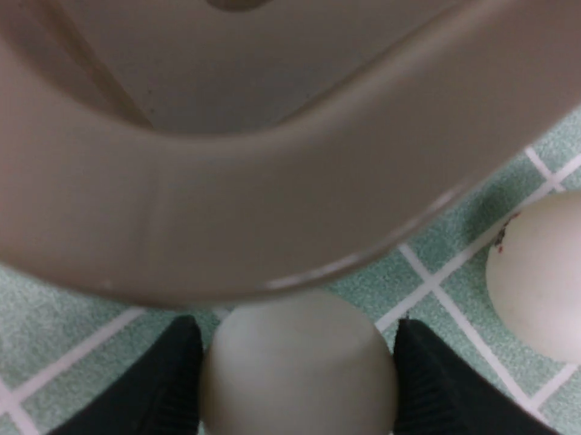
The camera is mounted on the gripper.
**Which is further into the scene, the point at [299, 348] or the point at [531, 190]? Tell me briefly.**
The point at [531, 190], by depth.

**What is the direct line distance between the point at [531, 190] and the point at [286, 318]? A rough figure will do. Tell me briefly.**
About 84 millimetres.

**What's the 3D distance the point at [43, 335] to the point at [28, 412]? A rough figure will do. Tell me briefly.**
Close to 16 millimetres.

**Quick check: how far is the point at [299, 348] from the point at [121, 359]? A rough figure will do. Answer in a sentence.**
My estimate is 47 millimetres.

**How far off is the point at [28, 412] from whoever took this picture? A rough figure will do. Tell me briefly.**
Maybe 112 millimetres.

